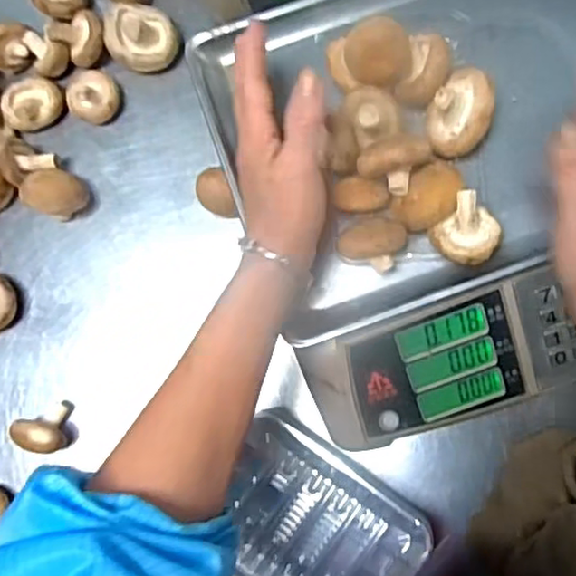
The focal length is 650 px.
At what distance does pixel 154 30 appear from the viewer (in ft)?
1.987

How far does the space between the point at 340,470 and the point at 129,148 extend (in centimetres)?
34.7

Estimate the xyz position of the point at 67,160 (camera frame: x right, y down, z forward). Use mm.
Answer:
(-196, -115, 630)

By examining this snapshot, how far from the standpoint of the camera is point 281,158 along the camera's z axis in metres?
0.389

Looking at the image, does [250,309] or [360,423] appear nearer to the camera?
[250,309]

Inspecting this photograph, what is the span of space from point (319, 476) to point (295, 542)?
0.179 feet

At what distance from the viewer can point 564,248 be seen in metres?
0.346

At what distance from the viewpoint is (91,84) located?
60.7 centimetres

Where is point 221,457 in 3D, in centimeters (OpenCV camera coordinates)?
(-3.6, 9.6, 37.1)

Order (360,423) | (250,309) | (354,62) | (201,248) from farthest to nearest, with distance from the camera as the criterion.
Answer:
1. (201,248)
2. (360,423)
3. (354,62)
4. (250,309)

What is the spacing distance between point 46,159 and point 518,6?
42.3 centimetres

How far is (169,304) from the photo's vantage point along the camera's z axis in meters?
0.604

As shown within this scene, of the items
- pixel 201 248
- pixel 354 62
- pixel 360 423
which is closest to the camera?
pixel 354 62

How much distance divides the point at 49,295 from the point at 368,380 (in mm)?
304

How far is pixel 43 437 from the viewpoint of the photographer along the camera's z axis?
56.5 cm

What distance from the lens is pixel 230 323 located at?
1.260 feet

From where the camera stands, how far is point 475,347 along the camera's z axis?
50.1 centimetres

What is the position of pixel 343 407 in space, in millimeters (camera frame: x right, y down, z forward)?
(46, 95, 510)

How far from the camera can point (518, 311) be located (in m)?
0.485

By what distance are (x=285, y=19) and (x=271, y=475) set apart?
1.174 feet

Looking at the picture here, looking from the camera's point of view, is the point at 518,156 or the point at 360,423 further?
the point at 360,423

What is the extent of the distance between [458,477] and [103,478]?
0.310 metres

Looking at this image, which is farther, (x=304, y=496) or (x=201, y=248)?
(x=201, y=248)
